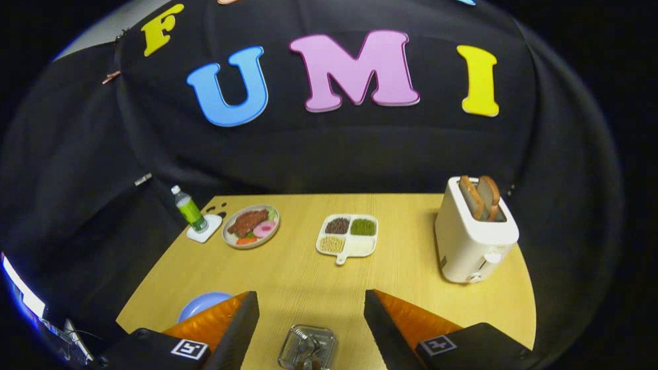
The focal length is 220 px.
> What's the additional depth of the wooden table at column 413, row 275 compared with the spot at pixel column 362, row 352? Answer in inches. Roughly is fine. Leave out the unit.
5
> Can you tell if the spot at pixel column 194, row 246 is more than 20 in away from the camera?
Yep
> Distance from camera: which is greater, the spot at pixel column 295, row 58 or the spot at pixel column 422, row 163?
spot at pixel column 422, row 163
